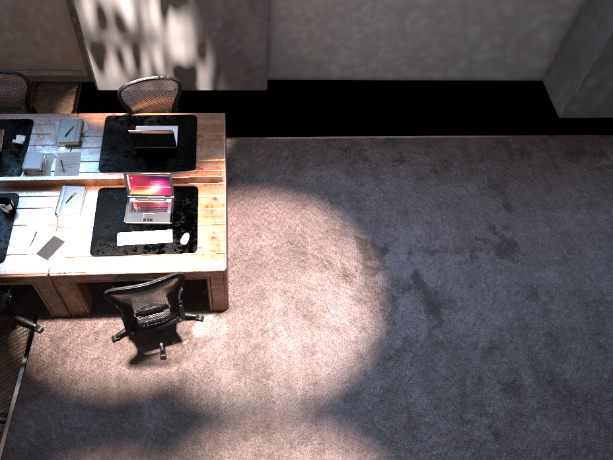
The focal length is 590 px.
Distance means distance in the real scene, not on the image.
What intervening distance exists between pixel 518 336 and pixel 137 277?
11.2 feet

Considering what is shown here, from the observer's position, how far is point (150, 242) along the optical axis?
15.5ft

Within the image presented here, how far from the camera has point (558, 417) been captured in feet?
16.4

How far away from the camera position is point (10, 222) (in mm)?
4731

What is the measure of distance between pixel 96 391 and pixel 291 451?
166cm

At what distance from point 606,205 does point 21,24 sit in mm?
6503

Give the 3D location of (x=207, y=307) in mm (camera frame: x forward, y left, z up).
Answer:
(5267, 890, -699)

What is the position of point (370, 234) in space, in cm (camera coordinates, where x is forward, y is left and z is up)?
(586, -64, -5)

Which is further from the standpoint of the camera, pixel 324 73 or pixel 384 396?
pixel 324 73

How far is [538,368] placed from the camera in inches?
205

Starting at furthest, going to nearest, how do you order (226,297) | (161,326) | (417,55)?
(417,55), (226,297), (161,326)

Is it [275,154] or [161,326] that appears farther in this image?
[275,154]

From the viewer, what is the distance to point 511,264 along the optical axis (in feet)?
19.0

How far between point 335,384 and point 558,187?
11.1ft

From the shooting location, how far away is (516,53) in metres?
7.01

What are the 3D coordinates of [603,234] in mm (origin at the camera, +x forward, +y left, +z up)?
(6102, -3064, -44)

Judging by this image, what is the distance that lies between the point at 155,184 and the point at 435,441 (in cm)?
312

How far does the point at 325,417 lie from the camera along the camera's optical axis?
15.8ft

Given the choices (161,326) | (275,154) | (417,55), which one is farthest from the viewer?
(417,55)

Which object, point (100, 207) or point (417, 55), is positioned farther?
point (417, 55)

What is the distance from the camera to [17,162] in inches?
200

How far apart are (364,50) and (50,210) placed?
390 centimetres

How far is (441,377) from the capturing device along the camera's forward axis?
200 inches
